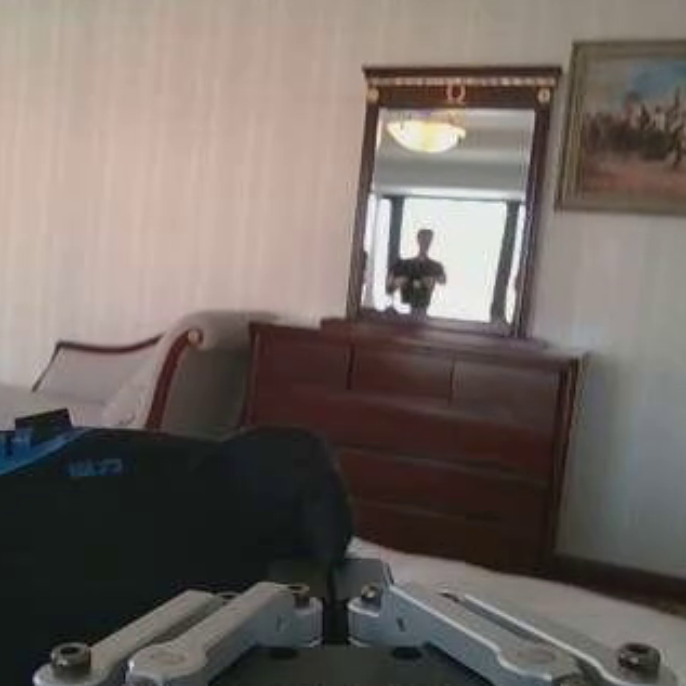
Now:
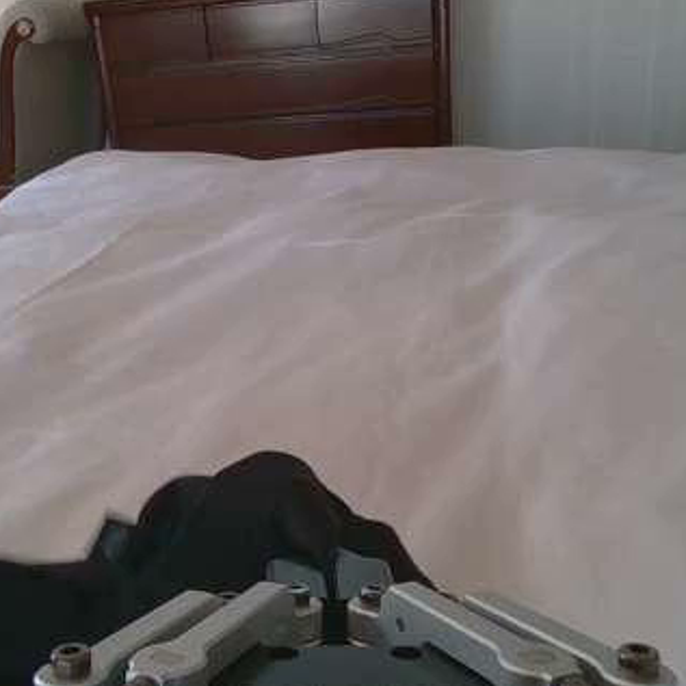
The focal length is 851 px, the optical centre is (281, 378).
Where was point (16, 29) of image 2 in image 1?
[187, 335]
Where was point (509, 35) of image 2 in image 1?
[631, 424]
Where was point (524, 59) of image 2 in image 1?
[643, 449]
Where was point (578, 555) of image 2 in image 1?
out of view
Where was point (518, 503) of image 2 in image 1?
out of view
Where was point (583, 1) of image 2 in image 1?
out of view
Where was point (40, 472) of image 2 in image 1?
out of view
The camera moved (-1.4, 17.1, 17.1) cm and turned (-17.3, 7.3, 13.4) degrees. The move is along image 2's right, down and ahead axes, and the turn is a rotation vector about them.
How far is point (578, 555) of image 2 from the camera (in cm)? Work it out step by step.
Match in image 1: out of view, so can't triangulate
Depth by eye ≈ 36.3 cm
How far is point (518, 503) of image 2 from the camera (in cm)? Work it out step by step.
Match in image 1: out of view, so can't triangulate
Depth by eye ≈ 40.0 cm
